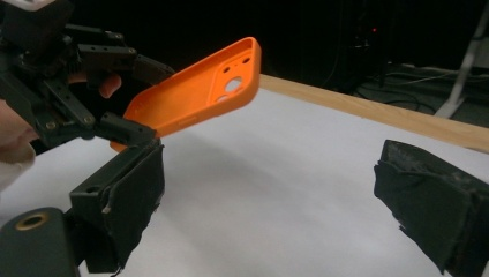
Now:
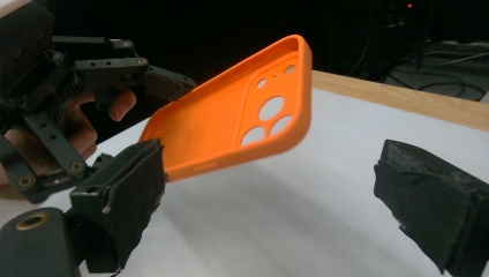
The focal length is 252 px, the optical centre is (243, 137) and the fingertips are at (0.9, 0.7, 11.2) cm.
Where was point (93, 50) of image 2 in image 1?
[92, 37]
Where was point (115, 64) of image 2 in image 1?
[111, 50]
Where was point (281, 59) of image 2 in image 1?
[241, 54]
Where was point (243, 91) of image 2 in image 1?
[213, 75]
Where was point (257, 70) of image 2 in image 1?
[224, 61]
